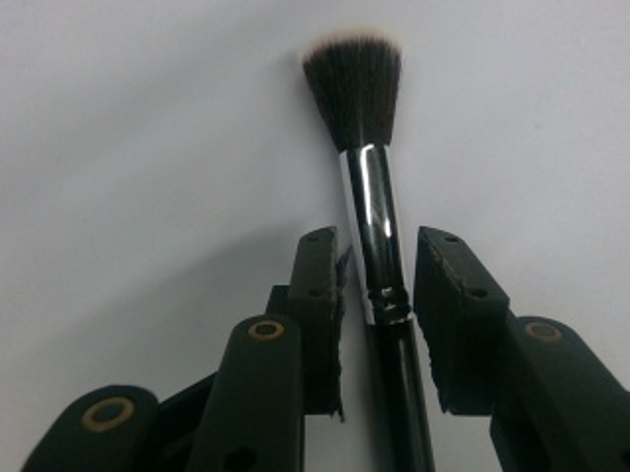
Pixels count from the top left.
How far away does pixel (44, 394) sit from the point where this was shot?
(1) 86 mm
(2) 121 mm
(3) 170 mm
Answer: 2
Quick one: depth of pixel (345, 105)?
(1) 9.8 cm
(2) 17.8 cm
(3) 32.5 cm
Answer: 1
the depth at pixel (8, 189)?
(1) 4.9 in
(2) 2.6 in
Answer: 1
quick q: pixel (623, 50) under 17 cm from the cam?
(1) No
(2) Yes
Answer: 2
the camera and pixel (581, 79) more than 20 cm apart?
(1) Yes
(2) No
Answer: 2
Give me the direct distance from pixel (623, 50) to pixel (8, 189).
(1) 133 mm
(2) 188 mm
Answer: 2
